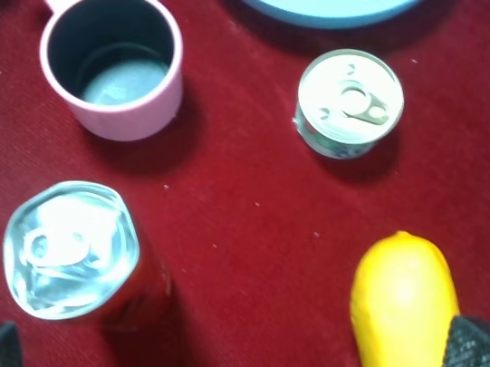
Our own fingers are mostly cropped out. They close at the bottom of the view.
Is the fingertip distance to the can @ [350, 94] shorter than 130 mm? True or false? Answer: false
